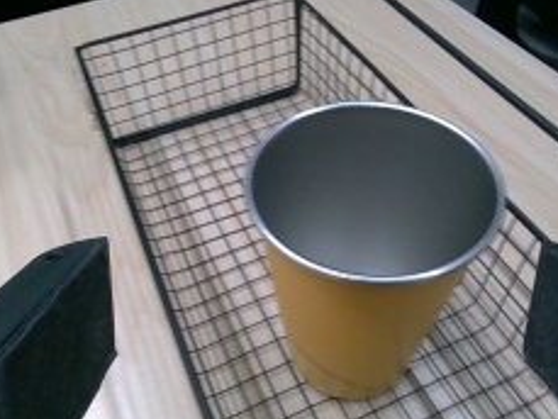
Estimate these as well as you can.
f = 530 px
In this picture, how far from the camera is the cup at (369, 254)? Answer in millimeters.
Approximately 265 mm.

In this picture, how far from the camera is the point at (266, 152)? Answer in millimeters.
Approximately 193 mm.

In this picture, how far from the camera is the point at (388, 130)? Answer in millimeters.
Approximately 213 mm.

In this picture, how far from the camera is the point at (123, 123)? Answer in millimeters.
Approximately 387 mm.

In this picture, how far from the camera is the point at (30, 86)? Answer in millimeters.
Approximately 423 mm.

In this picture, how far from the camera is the point at (274, 183)? Answer in millimeters.
Approximately 205 mm.

